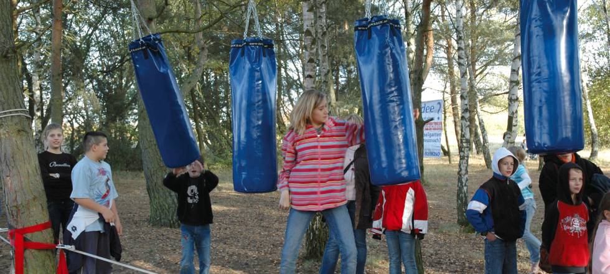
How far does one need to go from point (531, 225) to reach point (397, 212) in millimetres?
6247

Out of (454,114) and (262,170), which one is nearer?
(262,170)

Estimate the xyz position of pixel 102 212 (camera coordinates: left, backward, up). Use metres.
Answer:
(1.67, -3.88, -0.62)

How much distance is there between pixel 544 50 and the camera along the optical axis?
10.2ft

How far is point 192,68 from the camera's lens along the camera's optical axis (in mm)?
16062

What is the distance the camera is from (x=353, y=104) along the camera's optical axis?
19.1m

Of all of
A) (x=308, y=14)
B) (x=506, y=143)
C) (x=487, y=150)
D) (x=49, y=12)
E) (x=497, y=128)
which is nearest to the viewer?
(x=308, y=14)

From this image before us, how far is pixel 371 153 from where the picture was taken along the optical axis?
3.43 m

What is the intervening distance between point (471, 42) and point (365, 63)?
20.9 meters

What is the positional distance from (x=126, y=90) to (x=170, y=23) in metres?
3.75

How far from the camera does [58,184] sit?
4930 mm

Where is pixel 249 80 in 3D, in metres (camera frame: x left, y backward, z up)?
(0.45, -3.84, 0.46)

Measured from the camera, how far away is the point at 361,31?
3479 millimetres

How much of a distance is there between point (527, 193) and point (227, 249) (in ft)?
13.5

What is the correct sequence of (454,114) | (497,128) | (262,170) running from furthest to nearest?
(497,128) → (454,114) → (262,170)

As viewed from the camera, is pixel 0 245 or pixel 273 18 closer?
pixel 0 245

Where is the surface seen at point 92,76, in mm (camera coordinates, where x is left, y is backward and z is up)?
(7502, -16625, 2142)

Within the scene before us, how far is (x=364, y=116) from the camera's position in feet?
11.4

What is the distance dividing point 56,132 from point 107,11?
1276 cm

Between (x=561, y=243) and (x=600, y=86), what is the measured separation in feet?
79.8

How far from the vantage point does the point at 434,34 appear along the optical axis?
20.5 metres

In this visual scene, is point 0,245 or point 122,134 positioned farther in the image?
point 122,134

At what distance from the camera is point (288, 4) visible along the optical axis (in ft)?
41.9
